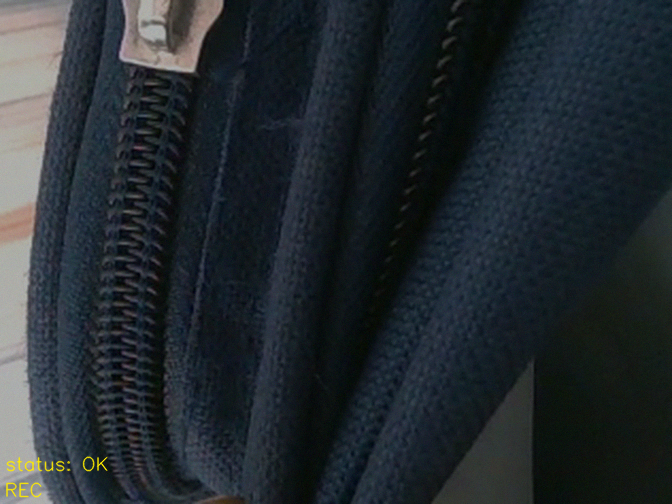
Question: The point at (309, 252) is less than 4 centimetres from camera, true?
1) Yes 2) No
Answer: 2) No

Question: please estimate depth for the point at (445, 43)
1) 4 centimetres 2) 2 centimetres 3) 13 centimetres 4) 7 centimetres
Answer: 4) 7 centimetres

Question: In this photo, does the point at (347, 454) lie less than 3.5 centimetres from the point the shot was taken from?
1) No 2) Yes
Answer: 1) No

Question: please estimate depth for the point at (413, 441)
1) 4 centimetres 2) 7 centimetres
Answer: 2) 7 centimetres

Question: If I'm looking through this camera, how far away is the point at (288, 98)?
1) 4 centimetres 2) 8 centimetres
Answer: 2) 8 centimetres

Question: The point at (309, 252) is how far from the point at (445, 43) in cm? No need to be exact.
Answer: 2 centimetres

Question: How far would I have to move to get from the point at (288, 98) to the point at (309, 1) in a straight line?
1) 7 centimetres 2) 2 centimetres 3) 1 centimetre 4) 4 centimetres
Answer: 3) 1 centimetre

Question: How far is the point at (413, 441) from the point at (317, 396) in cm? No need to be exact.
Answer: 1 centimetre

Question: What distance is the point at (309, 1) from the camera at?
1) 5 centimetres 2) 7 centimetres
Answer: 2) 7 centimetres

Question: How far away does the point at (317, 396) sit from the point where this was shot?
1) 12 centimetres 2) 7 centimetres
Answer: 2) 7 centimetres

